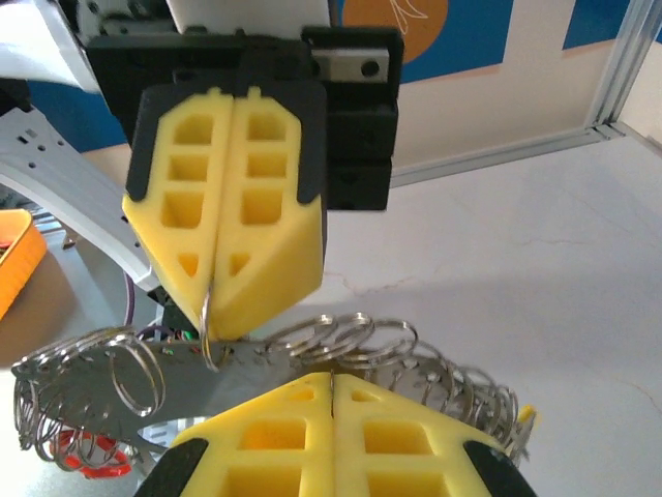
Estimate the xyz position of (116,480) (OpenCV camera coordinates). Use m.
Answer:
(-0.225, 0.246, 0.426)

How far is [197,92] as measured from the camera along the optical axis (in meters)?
0.114

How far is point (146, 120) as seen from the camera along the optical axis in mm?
109

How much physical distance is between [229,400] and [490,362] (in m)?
0.422

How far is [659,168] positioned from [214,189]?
2.615ft

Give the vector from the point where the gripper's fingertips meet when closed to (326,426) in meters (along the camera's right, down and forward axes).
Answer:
(-0.002, -0.004, -0.026)

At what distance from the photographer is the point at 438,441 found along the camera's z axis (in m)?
0.064

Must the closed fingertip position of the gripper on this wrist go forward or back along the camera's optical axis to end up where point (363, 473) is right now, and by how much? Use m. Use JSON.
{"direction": "back", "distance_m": 0.037}

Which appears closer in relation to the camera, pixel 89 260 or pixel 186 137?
pixel 186 137

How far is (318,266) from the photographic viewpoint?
0.363ft

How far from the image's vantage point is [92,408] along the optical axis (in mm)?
122

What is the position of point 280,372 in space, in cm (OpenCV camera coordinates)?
(-1.2, 3.2, 10.4)

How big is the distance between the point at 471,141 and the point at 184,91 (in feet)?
2.523

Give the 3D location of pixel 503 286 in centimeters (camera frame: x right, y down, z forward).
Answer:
(23.0, 5.0, 53.4)

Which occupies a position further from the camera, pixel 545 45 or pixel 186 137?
pixel 545 45

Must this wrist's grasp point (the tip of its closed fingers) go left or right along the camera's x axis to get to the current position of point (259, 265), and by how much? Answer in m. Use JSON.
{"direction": "left", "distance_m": 0.018}

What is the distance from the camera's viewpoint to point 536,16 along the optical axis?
64.0 cm

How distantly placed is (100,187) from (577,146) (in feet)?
2.455

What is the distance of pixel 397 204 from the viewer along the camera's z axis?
66.6 centimetres

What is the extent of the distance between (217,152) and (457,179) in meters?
0.643

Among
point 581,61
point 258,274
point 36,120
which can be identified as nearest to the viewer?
point 258,274

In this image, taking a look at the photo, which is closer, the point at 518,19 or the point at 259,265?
the point at 259,265

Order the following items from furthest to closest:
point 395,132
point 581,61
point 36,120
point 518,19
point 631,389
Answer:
point 581,61
point 518,19
point 631,389
point 36,120
point 395,132

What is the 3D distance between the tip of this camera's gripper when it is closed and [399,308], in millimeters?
448

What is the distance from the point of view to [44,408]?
0.124 m

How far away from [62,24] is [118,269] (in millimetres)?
494

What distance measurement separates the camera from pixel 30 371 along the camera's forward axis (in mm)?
119
